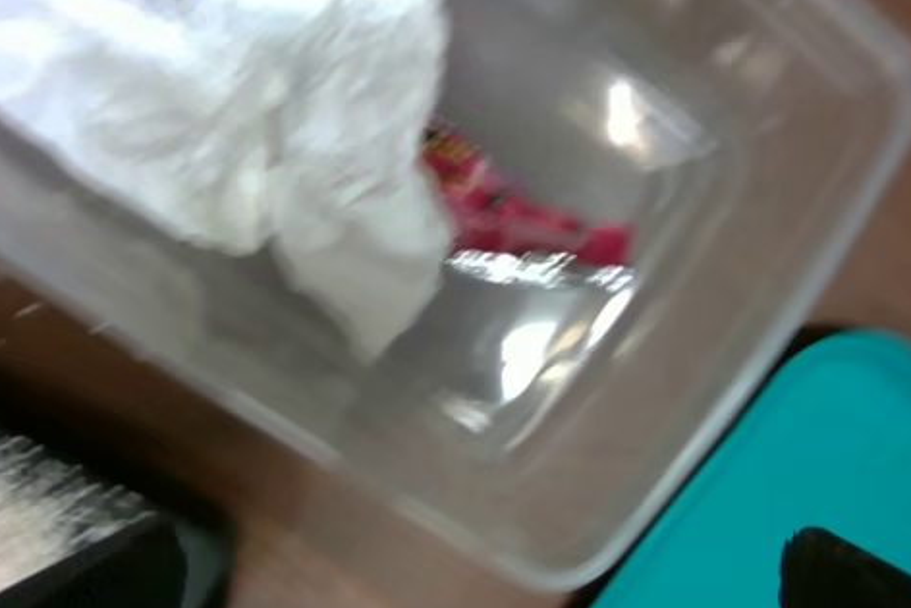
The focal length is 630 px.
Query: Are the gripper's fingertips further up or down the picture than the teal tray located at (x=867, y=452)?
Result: Down.
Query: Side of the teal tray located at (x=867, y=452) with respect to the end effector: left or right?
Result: Right.
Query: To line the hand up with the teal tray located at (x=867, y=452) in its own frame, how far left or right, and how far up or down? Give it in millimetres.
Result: Right by 186mm, then down by 114mm.
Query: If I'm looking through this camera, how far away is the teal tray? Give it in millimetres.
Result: 302mm.
